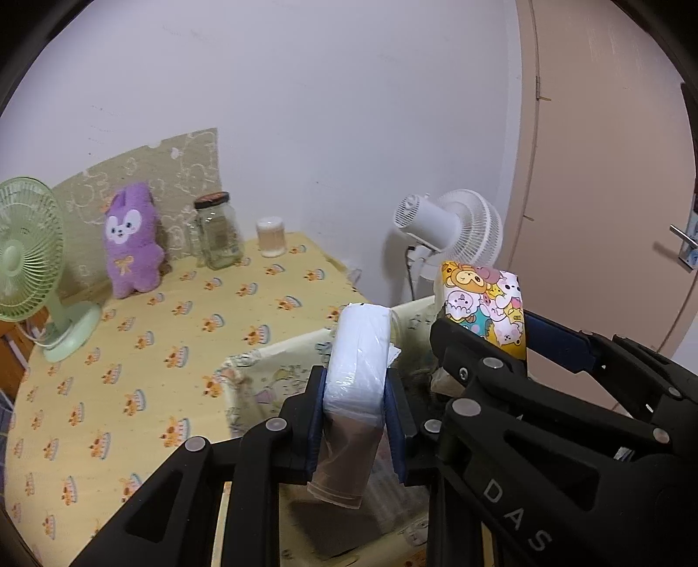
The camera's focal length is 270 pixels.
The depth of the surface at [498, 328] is 12.0 cm.
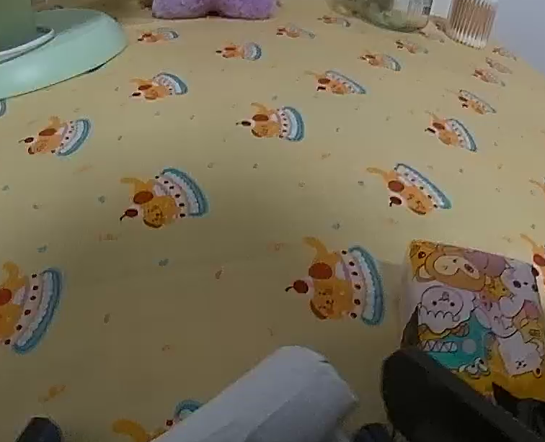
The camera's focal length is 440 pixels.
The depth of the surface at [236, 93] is 26.7 cm.
